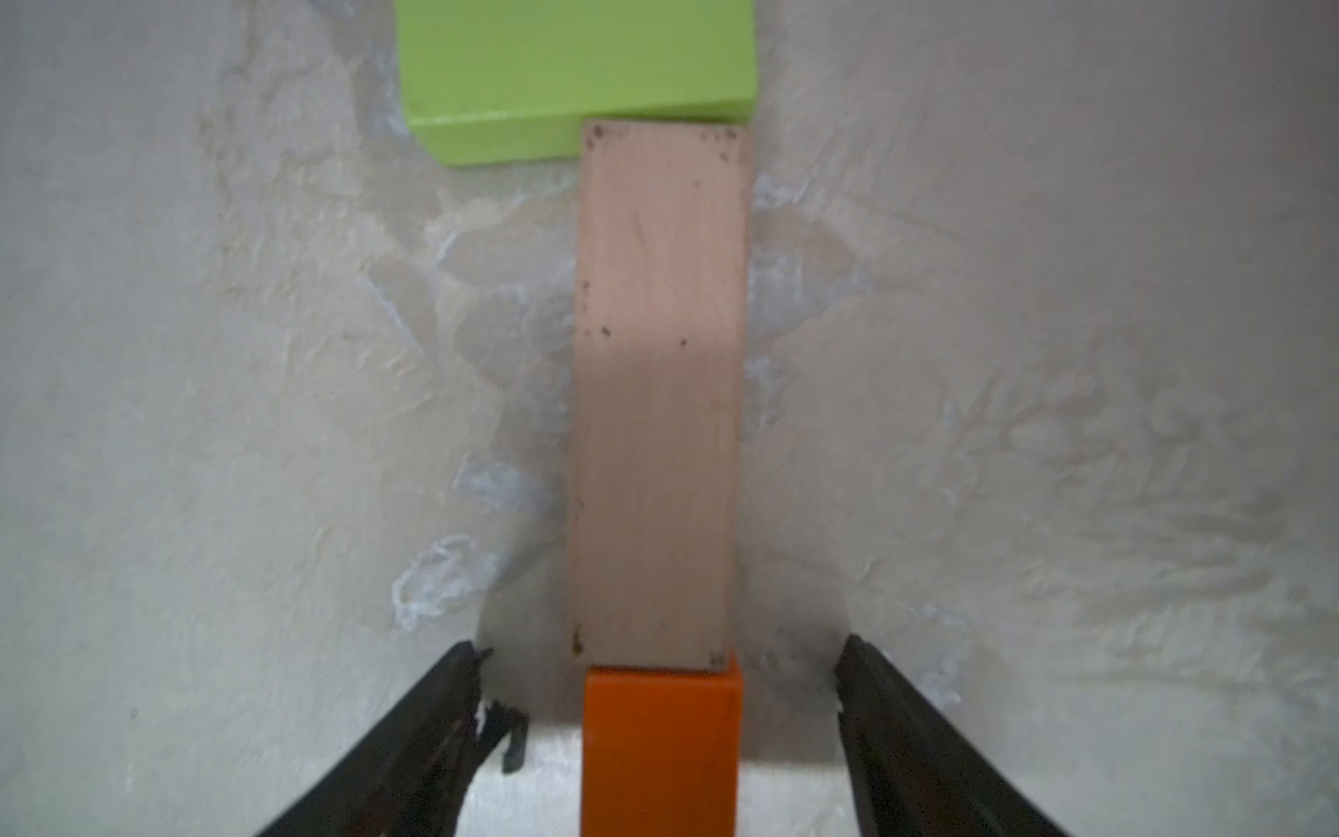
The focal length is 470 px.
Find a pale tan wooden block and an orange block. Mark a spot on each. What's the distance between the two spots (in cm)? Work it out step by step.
Pale tan wooden block: pixel (667, 176), depth ≈ 8.2 cm
Orange block: pixel (662, 719), depth ≈ 8.5 cm
Difference in the image plane ≈ 9.1 cm
Depth difference = 8.5 - 8.2 = 0.3 cm
Distance = √(difference in the image plane² + depth difference²) = √(9.1² + 0.3²) = 9.1 cm
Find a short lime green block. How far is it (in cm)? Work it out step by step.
Pixel: (509, 68)
Edge pixels: (400, 82), (757, 82)
Apparent size = 757 - 400 = 357 px
Real size ≈ 6.1 cm
Distance = focal length × real size / apparent size = 470 × 6.1 / 357 = 8.0 cm
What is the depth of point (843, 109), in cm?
9.5
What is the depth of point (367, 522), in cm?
9.8
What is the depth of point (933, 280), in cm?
9.6
